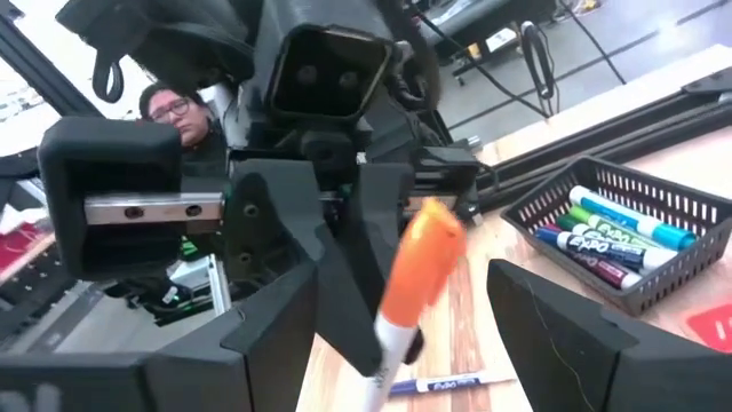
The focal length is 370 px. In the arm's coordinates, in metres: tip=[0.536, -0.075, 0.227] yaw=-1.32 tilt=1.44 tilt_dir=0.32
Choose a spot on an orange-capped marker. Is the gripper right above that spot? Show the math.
Orange-capped marker: at (432, 245)
Spot straight below the gripper: (403, 270)
Gap right in the picture ≈ 0.013 m
Gap up in the picture ≈ -0.007 m (measured in the arm's xy plane; from this camera angle, the point appears above the landing spot)
Picture right, in the arm's axes = (cos(yaw), sin(yaw)) = (cos(-1.32), sin(-1.32)) = (0.248, -0.969)
Picture up, in the arm's axes = (-sin(yaw), cos(yaw)) = (0.969, 0.248)
Move = gap right × picture right + gap up × picture up = 0.013 × (0.248, -0.969) + (-0.007) × (0.969, 0.248) = (-0.004, -0.014) m
Goal = tip + move = (0.536, -0.075) + (-0.004, -0.014) = (0.532, -0.089) m
Length of the move = √((-0.004)² + (-0.014)²) = 0.015 m
Lined up (within 0.02 m)? 0.015 < 0.02, so yes
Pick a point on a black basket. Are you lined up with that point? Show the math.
Black basket: at (687, 207)
Spot straight below the gripper: (403, 270)
Gap right in the picture ≈ 0.187 m
Gap up in the picture ≈ 0.174 m
Picture right, in the arm's axes = (cos(yaw), sin(yaw)) = (cos(-1.32), sin(-1.32)) = (0.248, -0.969)
Picture up, in the arm's axes = (-sin(yaw), cos(yaw)) = (0.969, 0.248)
Move = gap right × picture right + gap up × picture up = 0.187 × (0.248, -0.969) + 0.174 × (0.969, 0.248) = (0.215, -0.138) m
Goal = tip + move = (0.536, -0.075) + (0.215, -0.138) = (0.751, -0.213) m
Length of the move = √(0.215² + (-0.138)²) = 0.255 m
Lined up (within 0.02 m)? 0.255 ≥ 0.02, so no
